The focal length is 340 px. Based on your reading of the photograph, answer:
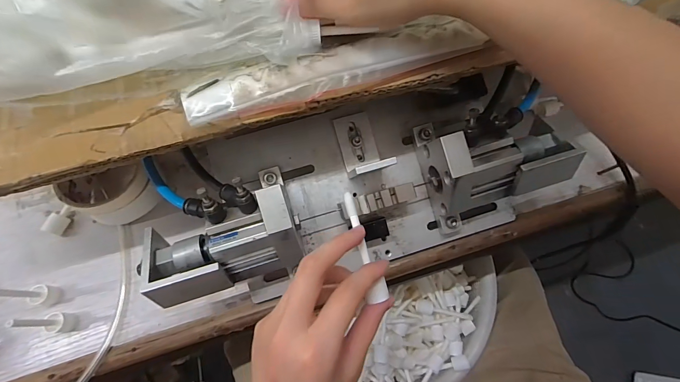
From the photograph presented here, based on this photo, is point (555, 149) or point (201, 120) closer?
point (201, 120)

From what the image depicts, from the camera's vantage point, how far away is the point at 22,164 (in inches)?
9.54

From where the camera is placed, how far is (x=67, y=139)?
0.245m

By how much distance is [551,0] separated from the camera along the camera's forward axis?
178 mm

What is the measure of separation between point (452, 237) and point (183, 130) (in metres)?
0.267

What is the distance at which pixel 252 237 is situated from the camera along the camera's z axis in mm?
264

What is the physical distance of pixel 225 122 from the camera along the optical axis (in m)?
0.240

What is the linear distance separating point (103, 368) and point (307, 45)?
34.6 cm

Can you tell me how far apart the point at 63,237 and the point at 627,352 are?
1.320m

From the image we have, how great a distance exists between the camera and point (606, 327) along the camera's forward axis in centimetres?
98.6

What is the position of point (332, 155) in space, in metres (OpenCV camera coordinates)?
(-0.007, -0.035, 0.335)

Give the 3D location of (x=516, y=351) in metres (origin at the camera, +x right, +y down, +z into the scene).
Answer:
(0.231, 0.210, 0.442)

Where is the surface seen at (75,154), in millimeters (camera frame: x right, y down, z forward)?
(-189, -26, 241)

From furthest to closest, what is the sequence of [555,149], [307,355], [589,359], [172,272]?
[589,359] → [555,149] → [172,272] → [307,355]

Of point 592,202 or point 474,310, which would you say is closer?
point 592,202

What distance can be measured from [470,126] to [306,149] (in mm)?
152

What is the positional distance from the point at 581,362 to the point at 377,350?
0.976 meters

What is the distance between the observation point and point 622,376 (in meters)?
0.962

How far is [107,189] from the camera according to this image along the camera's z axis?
0.379 meters

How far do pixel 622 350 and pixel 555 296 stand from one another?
20.3cm

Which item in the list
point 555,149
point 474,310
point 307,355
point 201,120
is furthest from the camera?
point 474,310

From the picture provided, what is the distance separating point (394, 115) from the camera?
342 millimetres

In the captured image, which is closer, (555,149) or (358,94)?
(358,94)
